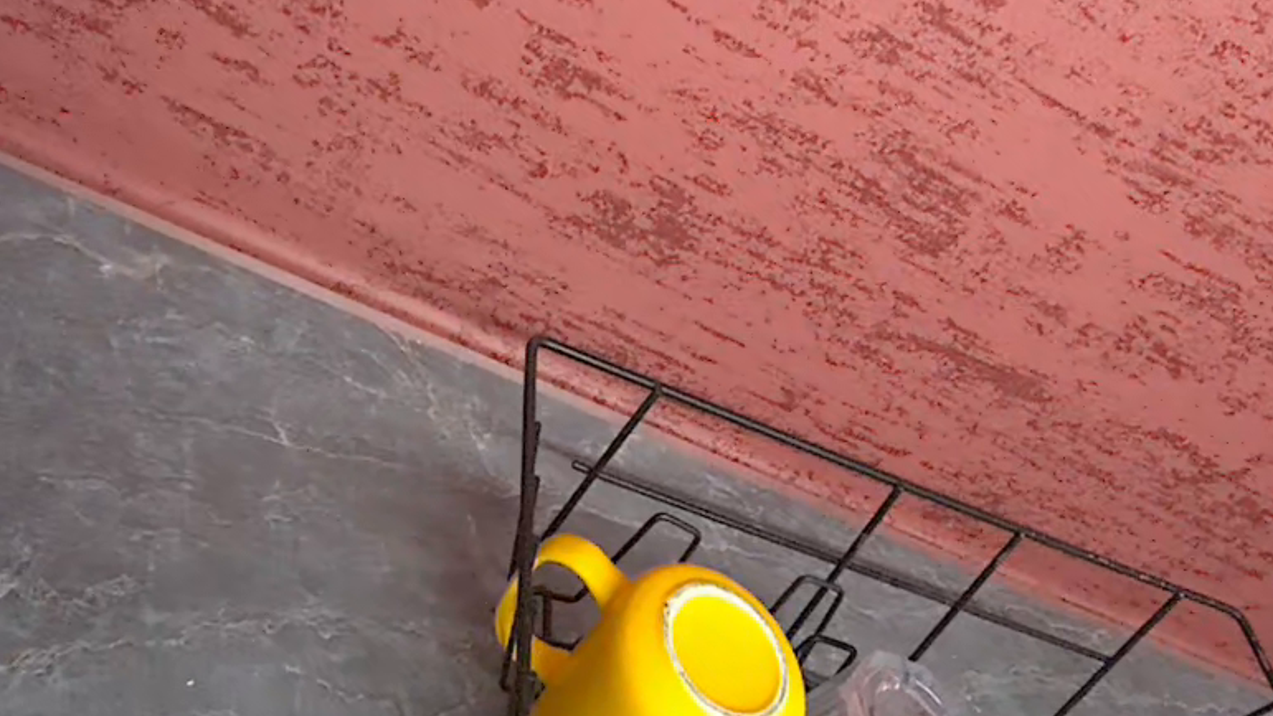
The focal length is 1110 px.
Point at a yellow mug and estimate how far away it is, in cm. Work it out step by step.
Location: (669, 708)
Opposite edges: (534, 710), (803, 715)
Apparent size = √((803 - 534)² + (715 - 710)²) = 269 px
Real size ≈ 10.0 cm
Distance = focal length · real size / apparent size = 1110 · 10.0 / 269 = 41.3 cm
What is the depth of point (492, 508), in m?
0.561
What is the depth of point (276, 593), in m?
0.470
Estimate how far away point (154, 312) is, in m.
0.538
